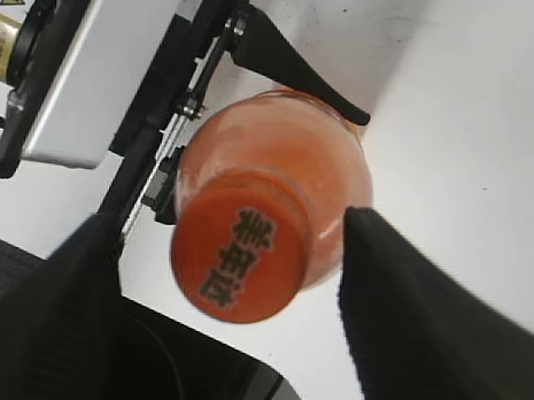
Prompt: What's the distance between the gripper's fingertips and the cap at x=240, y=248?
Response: roughly 0.4 inches

